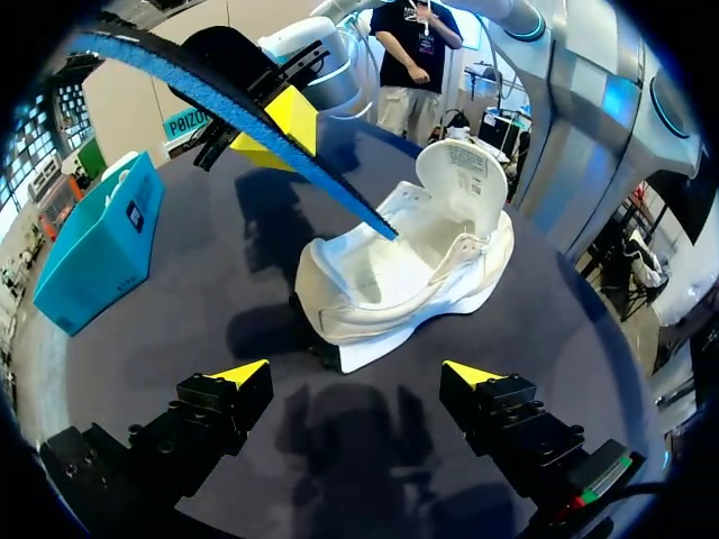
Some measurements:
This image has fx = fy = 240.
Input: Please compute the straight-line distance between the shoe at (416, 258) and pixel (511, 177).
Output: 91.6 in
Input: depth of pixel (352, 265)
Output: 8.2 in
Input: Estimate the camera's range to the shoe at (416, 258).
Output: 9.9 in
